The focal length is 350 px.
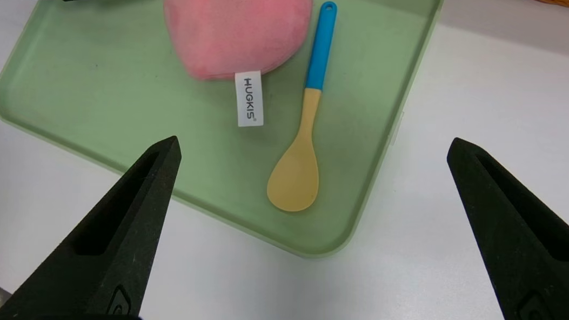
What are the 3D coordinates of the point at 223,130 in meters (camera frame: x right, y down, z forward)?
(-0.055, -0.027, 0.314)

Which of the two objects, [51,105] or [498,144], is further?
[51,105]

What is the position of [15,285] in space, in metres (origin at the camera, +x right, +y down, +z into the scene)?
(-0.251, 0.117, 0.321)

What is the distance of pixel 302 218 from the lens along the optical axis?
288mm

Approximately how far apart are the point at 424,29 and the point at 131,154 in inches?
11.22

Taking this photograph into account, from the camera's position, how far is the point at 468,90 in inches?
11.36

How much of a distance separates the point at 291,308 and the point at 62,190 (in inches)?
9.51

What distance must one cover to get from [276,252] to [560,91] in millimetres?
261

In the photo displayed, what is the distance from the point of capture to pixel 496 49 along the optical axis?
29.1 cm

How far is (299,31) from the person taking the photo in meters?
0.262

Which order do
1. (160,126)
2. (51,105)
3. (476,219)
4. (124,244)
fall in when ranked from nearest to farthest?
(124,244) → (476,219) → (160,126) → (51,105)

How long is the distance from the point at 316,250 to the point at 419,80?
166 mm

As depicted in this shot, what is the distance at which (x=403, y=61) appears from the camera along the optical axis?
0.983 feet

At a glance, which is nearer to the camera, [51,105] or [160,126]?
[160,126]

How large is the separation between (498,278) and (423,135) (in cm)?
21.7

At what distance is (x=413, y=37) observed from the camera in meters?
0.303

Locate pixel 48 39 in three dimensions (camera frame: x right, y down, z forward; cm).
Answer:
(-24.8, -12.7, 36.6)

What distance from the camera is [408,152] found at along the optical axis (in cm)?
28.6

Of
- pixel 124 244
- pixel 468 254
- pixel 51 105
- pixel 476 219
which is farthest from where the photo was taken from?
pixel 51 105

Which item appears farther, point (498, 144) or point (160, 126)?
point (160, 126)

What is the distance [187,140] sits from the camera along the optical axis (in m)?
0.318

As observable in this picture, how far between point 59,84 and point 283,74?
23.0 centimetres

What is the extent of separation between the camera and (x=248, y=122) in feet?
0.909
